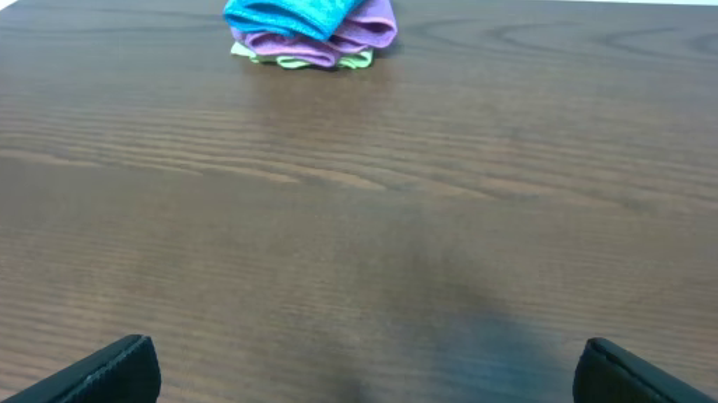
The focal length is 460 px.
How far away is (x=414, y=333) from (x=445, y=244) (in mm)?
65

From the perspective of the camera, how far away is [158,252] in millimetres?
289

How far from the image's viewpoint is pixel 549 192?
1.033 feet

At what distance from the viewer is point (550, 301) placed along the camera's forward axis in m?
0.255

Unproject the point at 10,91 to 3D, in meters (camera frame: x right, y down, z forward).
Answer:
(-0.332, -0.105, 0.431)

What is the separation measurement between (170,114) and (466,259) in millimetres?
282

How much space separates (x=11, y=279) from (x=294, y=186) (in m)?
0.183

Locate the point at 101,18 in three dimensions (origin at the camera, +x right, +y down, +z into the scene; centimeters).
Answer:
(-30.7, -21.8, 53.9)

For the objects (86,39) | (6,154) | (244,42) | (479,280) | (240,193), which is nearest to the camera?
(479,280)

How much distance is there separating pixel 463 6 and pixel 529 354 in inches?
17.03

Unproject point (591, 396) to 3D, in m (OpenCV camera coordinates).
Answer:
(0.046, 0.039, 0.089)

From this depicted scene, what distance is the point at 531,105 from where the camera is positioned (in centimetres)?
38.8

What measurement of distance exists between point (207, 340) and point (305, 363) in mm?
56

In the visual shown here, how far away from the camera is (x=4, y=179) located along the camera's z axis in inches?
13.48

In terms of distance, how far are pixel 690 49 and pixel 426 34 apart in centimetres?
26.4

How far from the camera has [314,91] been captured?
413 mm

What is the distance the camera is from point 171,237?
298 mm

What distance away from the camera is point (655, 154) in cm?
34.0

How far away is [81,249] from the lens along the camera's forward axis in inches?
11.52

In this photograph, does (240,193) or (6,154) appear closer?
(240,193)

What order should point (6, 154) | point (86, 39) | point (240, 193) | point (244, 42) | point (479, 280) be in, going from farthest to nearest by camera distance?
point (86, 39) > point (244, 42) > point (6, 154) > point (240, 193) > point (479, 280)

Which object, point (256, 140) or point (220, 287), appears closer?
point (220, 287)

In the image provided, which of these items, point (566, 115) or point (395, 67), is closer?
point (566, 115)
